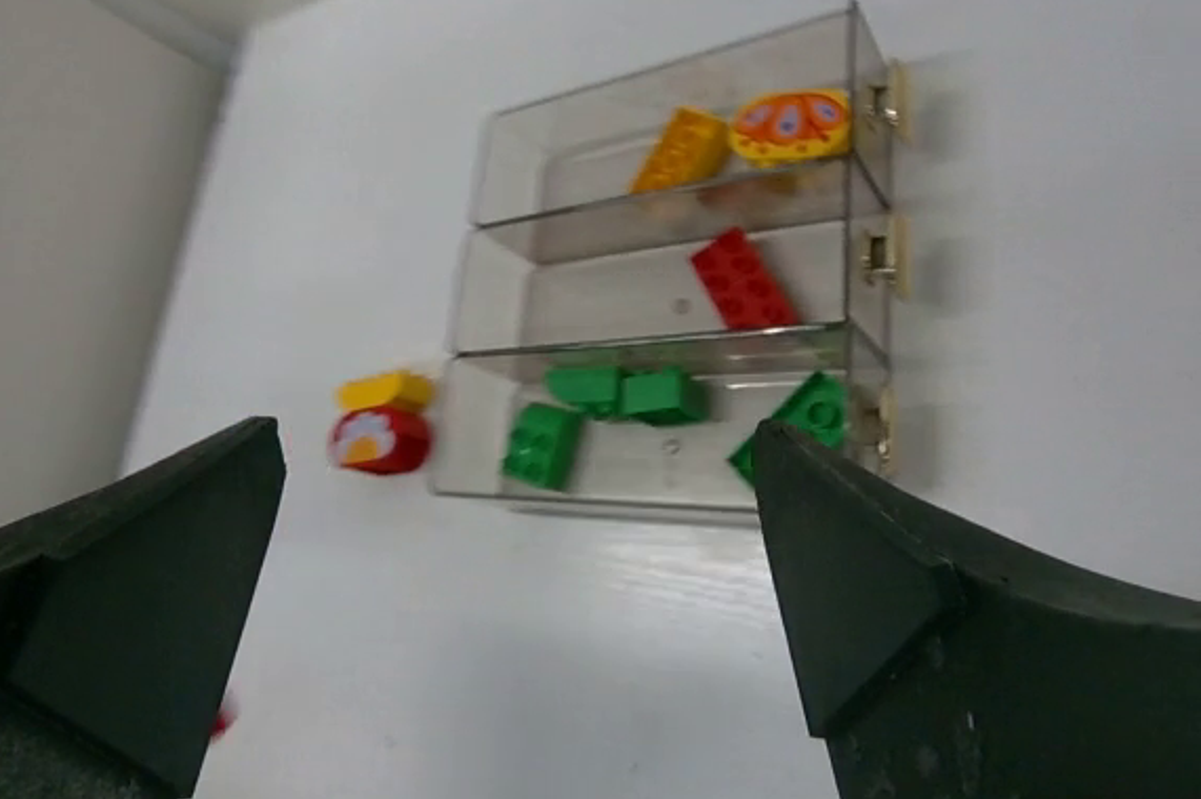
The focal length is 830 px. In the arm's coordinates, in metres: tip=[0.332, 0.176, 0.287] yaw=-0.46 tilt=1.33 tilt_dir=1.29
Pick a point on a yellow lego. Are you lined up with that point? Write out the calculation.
Yellow lego: at (404, 392)
Where the gripper would land if lowered straight down: (911, 582)
Offset right in the image ≈ -0.281 m
Offset up in the image ≈ 0.132 m
Image right, in the arm's axes = (cos(yaw), sin(yaw)) = (cos(-0.46), sin(-0.46)) = (0.896, -0.444)
Image up, in the arm's axes = (-sin(yaw), cos(yaw)) = (0.444, 0.896)
Move = offset right * image right + offset up * image up = -0.281 * (0.896, -0.444) + 0.132 * (0.444, 0.896) = (-0.193, 0.243) m
New position = tip + move = (0.332, 0.176) + (-0.193, 0.243) = (0.139, 0.419) m
Length of the move = sqrt((-0.193)^2 + 0.243^2) = 0.310 m
Lined up (within 0.02 m)? 0.310 >= 0.02, so no
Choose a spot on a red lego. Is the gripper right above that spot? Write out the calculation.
Red lego: at (745, 293)
Where the gripper would land if lowered straight down: (911, 582)
Offset right in the image ≈ -0.053 m
Offset up in the image ≈ 0.142 m
Image right, in the arm's axes = (cos(yaw), sin(yaw)) = (cos(-0.46), sin(-0.46)) = (0.896, -0.444)
Image up, in the arm's axes = (-sin(yaw), cos(yaw)) = (0.444, 0.896)
Move = offset right * image right + offset up * image up = -0.053 * (0.896, -0.444) + 0.142 * (0.444, 0.896) = (0.016, 0.151) m
New position = tip + move = (0.332, 0.176) + (0.016, 0.151) = (0.348, 0.327) m
Length of the move = sqrt(0.016^2 + 0.151^2) = 0.152 m
Lined up (within 0.02 m)? 0.152 >= 0.02, so no
